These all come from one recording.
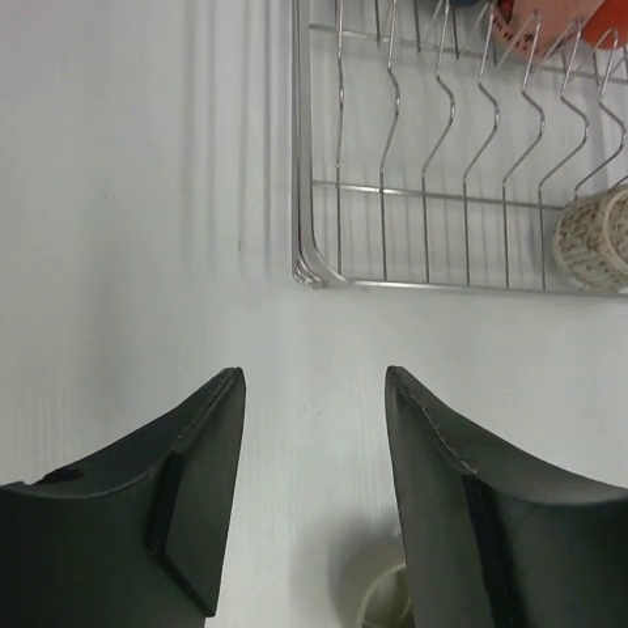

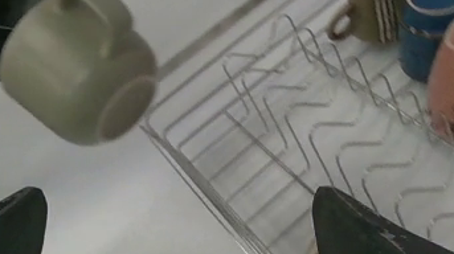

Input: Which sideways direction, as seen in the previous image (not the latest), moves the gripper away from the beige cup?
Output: left
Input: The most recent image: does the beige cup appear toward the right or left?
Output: left
